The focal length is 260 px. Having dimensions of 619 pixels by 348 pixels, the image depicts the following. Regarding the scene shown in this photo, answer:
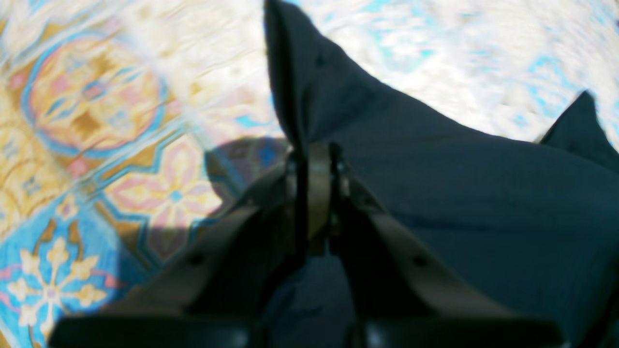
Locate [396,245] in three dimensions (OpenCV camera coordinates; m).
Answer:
(0.022, 0.018, 0.070)

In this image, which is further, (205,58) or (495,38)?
(495,38)

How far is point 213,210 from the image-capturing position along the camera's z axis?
192 millimetres

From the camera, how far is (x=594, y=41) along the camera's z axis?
0.390 m

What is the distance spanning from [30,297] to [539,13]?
60.3cm

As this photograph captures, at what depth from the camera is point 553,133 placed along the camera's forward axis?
0.325 m

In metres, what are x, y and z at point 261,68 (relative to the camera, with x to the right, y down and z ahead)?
(-0.045, -0.090, 0.219)

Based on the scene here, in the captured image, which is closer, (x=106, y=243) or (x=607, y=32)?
(x=106, y=243)

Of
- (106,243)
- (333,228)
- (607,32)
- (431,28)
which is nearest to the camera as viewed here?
(333,228)

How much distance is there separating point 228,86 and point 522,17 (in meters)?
0.394

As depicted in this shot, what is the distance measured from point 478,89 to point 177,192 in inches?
13.00

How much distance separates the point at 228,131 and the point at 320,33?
12.6 cm

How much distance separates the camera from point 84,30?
7.29 inches

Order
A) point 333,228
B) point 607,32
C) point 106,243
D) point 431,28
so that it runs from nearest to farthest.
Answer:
point 333,228, point 106,243, point 431,28, point 607,32

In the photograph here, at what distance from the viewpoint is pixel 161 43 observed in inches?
7.83

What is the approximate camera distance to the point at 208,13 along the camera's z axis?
0.213m

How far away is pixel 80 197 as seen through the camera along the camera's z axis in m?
0.169

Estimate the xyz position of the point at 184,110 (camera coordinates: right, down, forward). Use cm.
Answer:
(-9.7, -5.0, 19.6)

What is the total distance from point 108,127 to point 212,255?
0.565ft

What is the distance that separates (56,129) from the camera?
0.171 meters

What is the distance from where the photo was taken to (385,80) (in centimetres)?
25.6

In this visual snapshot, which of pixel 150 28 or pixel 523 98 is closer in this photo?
pixel 150 28
